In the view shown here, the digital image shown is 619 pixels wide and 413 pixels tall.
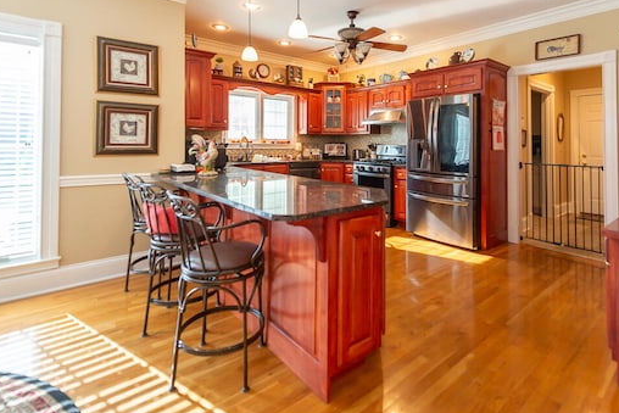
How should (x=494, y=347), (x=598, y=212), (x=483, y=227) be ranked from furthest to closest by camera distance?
(x=598, y=212) > (x=483, y=227) > (x=494, y=347)

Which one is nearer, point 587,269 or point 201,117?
point 587,269

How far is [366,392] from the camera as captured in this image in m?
1.79

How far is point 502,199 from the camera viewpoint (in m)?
4.44

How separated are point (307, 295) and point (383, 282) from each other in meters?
0.46

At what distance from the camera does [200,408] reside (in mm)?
1742

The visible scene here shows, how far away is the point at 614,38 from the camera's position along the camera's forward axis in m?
3.46

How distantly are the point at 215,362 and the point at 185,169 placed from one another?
2.00m

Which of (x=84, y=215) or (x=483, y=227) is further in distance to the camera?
(x=483, y=227)

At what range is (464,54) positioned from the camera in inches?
180

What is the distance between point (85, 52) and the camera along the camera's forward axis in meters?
3.23

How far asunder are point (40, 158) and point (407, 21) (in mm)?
4162

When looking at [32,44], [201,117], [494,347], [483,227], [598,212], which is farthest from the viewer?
[598,212]

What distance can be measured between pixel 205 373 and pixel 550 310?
239cm

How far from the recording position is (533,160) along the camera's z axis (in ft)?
18.8

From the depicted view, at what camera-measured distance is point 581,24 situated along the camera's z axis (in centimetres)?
368

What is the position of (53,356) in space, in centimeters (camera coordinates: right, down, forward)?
(-145, 85, 221)

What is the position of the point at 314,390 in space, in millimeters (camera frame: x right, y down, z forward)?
(33, 887, 1808)

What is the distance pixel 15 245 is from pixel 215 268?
2.32m

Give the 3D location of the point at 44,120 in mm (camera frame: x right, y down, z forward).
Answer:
(-2171, -721, 3103)

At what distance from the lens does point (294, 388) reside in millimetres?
1853

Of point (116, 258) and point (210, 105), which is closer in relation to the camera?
point (116, 258)

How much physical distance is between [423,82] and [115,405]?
4519mm
